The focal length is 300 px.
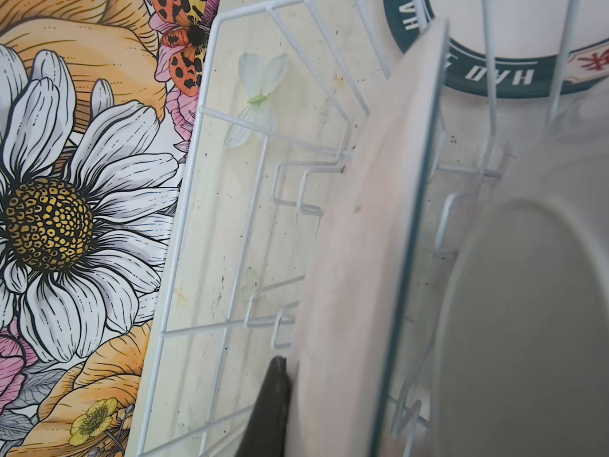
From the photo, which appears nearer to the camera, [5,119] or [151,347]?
[5,119]

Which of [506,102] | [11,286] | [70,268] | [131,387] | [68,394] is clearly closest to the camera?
[506,102]

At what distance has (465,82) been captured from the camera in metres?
0.177

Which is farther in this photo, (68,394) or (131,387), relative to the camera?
(131,387)

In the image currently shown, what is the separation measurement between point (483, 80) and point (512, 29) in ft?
0.113

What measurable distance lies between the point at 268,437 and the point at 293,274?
21.7 centimetres

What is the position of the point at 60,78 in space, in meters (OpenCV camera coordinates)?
(-0.251, -0.144, 0.294)

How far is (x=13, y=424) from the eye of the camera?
37.0 centimetres

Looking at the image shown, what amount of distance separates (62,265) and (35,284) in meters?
0.030

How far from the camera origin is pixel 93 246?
371 millimetres

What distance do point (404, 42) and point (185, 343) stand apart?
0.384m

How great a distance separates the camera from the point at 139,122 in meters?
0.365

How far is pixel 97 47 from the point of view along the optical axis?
1.014 ft

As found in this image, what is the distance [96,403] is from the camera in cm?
44.3

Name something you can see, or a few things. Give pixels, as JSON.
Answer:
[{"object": "rearmost standing plate", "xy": [356, 270]}]

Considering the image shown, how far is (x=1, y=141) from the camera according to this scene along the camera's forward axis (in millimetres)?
279

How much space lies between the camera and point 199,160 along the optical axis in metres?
0.379

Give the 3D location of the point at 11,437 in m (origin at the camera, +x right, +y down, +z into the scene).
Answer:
(-0.350, 0.233, 0.372)
